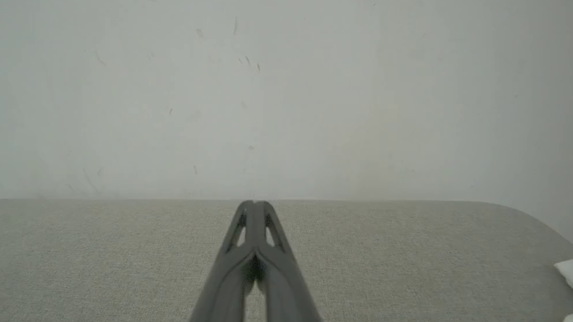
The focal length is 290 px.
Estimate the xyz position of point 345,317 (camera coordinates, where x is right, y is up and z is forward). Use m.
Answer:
(0.052, -0.138, 0.243)

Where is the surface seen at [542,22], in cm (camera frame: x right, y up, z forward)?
(42.2, 22.8, 52.2)

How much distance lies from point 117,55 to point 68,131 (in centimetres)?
19.2

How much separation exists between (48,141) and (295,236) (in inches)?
21.68

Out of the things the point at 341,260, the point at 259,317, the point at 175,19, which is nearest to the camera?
the point at 259,317

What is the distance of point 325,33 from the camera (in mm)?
516

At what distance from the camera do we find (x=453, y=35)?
1.721 feet

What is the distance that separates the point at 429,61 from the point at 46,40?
0.679m

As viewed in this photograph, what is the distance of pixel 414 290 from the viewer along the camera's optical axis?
27.6 centimetres

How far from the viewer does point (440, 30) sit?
0.522m

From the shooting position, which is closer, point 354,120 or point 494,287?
point 494,287

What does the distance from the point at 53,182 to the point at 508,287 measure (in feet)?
2.601

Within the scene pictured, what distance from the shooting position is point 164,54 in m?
0.512

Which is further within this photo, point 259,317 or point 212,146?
point 212,146

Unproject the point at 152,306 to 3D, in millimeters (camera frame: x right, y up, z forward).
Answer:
(-131, -141, 253)

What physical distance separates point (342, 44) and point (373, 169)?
0.239 m

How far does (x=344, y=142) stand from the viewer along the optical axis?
576 mm

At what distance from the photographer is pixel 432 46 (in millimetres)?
529

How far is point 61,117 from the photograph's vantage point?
53.7 centimetres

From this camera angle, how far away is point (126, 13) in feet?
1.605

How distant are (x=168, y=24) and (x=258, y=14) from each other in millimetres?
152

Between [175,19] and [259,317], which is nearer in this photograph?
[259,317]

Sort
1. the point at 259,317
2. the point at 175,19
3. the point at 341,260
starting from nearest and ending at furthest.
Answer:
1. the point at 259,317
2. the point at 341,260
3. the point at 175,19
